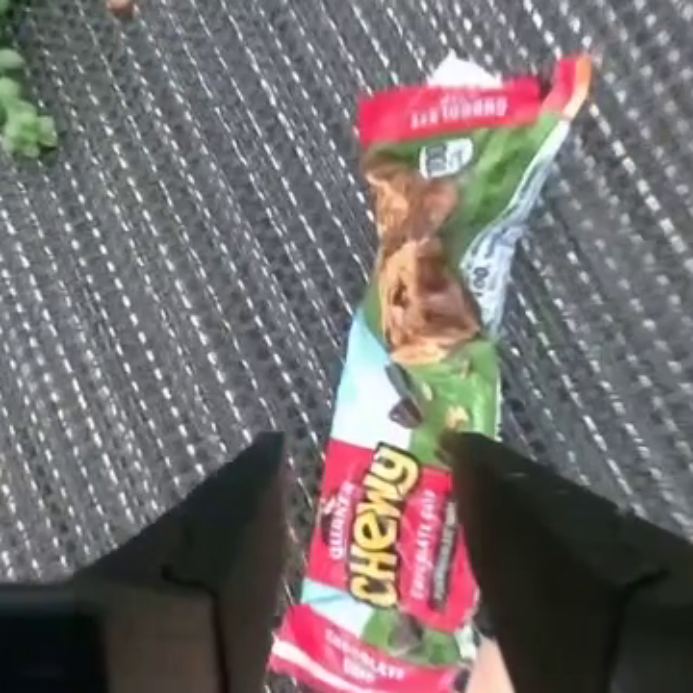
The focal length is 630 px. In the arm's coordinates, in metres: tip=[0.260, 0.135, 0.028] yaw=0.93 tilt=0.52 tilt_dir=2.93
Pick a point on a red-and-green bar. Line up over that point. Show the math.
Red-and-green bar: pixel (410, 366)
Where the gripper would land: (380, 452)
Offset right in the image ≈ 0.005 m
Offset up in the image ≈ 0.016 m
Image right, in the arm's axes = (cos(yaw), sin(yaw)) = (cos(0.93), sin(0.93)) = (0.598, 0.802)
Image up, in the arm's axes = (-sin(yaw), cos(yaw)) = (-0.802, 0.598)
Move = offset right * image right + offset up * image up = 0.005 * (0.598, 0.802) + 0.016 * (-0.802, 0.598) = (-0.010, 0.014) m
New position = tip + move = (0.260, 0.135) + (-0.010, 0.014) = (0.250, 0.149) m
Distance to move = sqrt((-0.010)^2 + 0.014^2) = 0.017 m
Lined up before moving (within 0.02 m)? 0.017 < 0.02, so yes
